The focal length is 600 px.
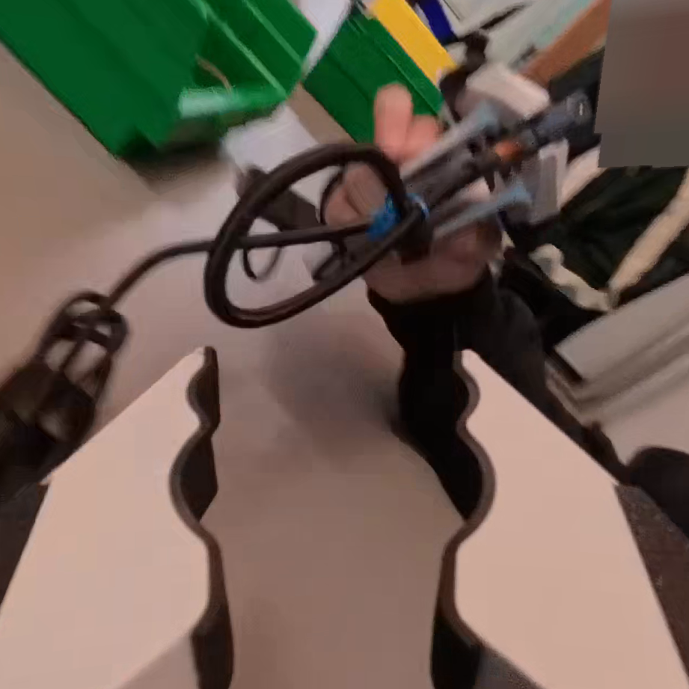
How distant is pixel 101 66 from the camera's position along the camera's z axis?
0.357 m

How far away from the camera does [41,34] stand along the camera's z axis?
0.361 meters

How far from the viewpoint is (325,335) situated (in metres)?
0.435

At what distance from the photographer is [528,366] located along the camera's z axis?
427 mm

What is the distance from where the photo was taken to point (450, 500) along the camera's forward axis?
1.362 ft

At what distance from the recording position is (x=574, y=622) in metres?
0.069

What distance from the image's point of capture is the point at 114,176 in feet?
1.212

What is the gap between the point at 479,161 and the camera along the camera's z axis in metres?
0.220

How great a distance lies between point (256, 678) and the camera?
216 millimetres
